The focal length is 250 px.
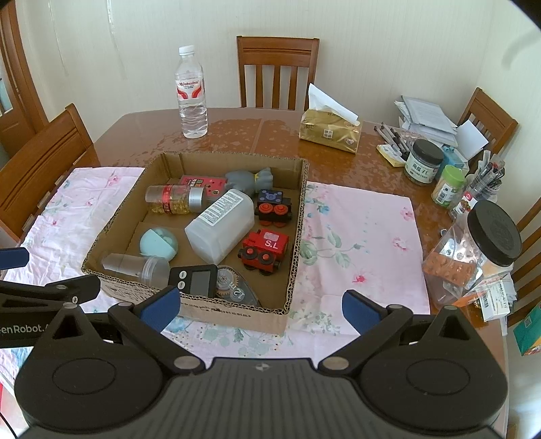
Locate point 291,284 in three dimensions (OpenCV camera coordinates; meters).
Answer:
(0.028, 0.051, 0.241)

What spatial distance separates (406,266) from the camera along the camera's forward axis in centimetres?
33.1

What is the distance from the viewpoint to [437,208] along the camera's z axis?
1.339 ft

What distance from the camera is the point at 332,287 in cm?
31.7

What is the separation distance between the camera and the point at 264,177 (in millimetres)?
370

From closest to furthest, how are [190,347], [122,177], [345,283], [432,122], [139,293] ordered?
[139,293], [190,347], [345,283], [122,177], [432,122]

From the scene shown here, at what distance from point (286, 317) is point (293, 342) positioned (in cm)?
7.1

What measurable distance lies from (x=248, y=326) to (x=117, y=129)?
0.672 m

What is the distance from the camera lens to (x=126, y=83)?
1.157 m

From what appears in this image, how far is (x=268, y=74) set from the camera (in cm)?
105.1

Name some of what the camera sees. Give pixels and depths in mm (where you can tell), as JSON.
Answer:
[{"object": "pink floral cloth", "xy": [365, 243], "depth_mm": 358}, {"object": "black-lidded plastic jar", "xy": [480, 247]}, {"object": "tissue pack", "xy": [330, 130], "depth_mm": 484}, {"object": "teal case", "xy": [158, 243], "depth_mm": 314}, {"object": "water bottle", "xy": [191, 95]}, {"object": "white bottle", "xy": [220, 226], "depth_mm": 282}]

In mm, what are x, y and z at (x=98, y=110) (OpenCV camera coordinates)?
(-1116, -828, 1301)

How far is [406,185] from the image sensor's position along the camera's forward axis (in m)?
0.447

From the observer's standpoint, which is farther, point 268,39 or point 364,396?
point 268,39

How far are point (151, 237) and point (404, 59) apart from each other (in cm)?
133.7

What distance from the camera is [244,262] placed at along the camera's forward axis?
12.19 inches

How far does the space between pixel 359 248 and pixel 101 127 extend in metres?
1.832

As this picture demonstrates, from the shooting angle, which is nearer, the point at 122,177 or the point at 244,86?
the point at 122,177
